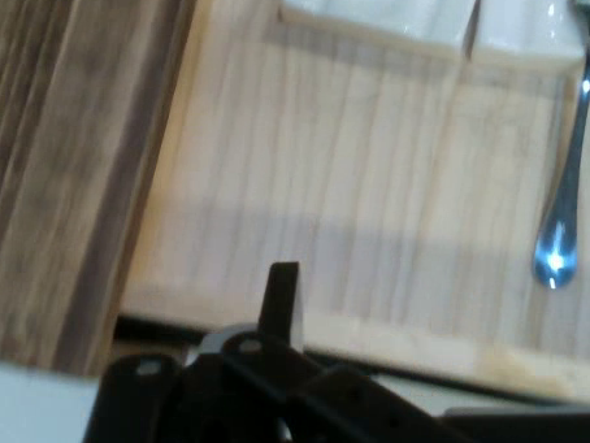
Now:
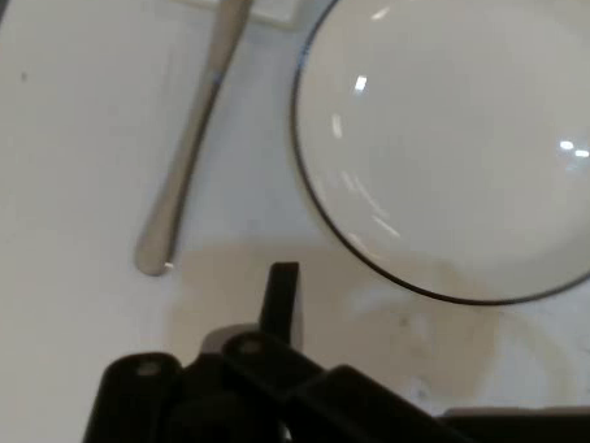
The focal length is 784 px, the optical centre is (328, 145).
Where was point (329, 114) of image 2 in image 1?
out of view
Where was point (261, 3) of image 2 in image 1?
out of view
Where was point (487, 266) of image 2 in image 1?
out of view
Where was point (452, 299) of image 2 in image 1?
out of view
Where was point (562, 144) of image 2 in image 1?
out of view
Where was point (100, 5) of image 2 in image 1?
out of view
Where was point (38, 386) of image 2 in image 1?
out of view
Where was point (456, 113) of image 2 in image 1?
out of view
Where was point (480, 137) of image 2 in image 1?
out of view
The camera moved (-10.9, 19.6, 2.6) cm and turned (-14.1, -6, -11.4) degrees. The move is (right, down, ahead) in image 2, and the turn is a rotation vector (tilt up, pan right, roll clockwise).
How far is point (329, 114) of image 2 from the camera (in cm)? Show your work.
Same point in image 1: out of view, so can't triangulate
Depth by eye ≈ 40.1 cm
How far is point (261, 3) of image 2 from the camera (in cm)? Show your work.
Same point in image 1: out of view, so can't triangulate
Depth by eye ≈ 41.5 cm
